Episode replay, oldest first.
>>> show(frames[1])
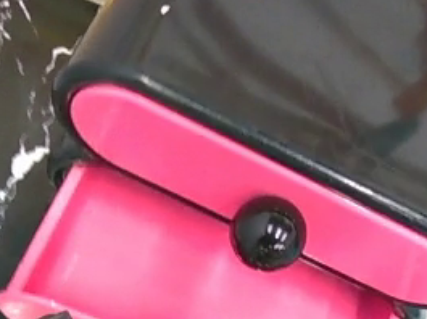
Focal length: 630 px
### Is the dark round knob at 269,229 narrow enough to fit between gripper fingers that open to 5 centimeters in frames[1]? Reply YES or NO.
YES

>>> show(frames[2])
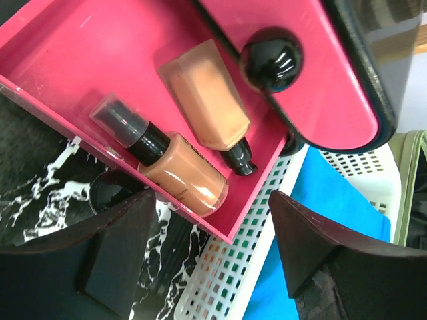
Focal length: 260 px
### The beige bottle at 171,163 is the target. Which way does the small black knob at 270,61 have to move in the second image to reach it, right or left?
Left

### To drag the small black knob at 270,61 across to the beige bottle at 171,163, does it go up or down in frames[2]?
Down

